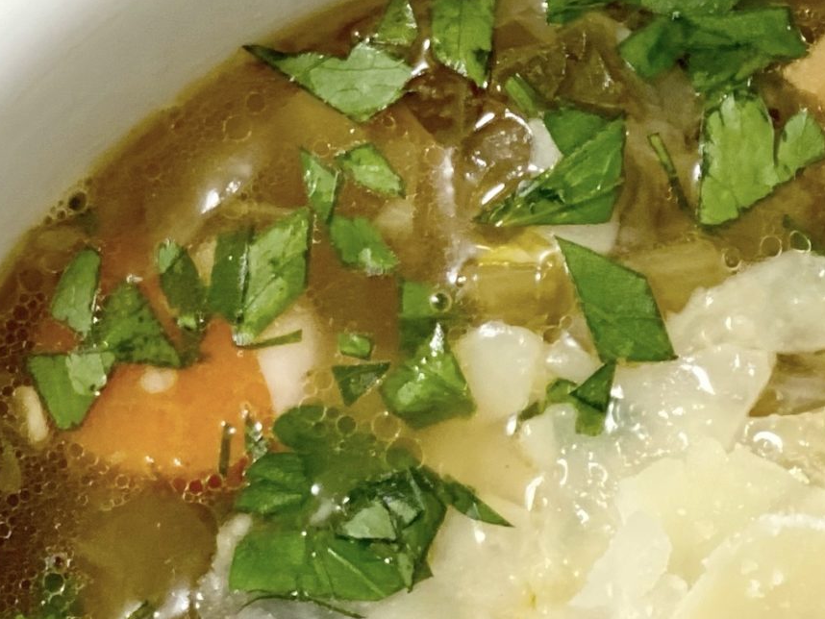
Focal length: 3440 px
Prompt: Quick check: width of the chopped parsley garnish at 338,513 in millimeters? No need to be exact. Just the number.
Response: 18

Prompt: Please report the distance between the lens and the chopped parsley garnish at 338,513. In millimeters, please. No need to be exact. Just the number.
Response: 242

